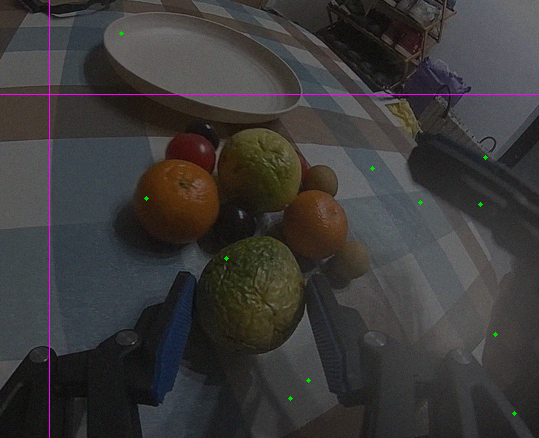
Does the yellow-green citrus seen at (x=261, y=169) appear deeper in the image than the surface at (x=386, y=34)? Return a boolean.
false
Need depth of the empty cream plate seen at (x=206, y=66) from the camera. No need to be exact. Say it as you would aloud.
two hundred seventy-two millimetres
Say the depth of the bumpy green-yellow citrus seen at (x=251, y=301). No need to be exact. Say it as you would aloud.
one hundred two millimetres
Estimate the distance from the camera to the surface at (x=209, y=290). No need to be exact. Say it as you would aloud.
one hundred nine millimetres
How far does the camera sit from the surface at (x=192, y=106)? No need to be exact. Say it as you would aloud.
one hundred ninety millimetres
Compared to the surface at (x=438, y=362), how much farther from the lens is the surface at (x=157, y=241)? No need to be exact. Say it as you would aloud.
seventy-eight millimetres
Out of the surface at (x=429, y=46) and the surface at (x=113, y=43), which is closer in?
the surface at (x=113, y=43)
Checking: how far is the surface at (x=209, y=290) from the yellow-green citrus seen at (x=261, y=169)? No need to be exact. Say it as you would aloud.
seventy-two millimetres
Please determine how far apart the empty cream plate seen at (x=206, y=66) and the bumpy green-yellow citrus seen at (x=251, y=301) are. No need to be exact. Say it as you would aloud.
two hundred fifty-six millimetres
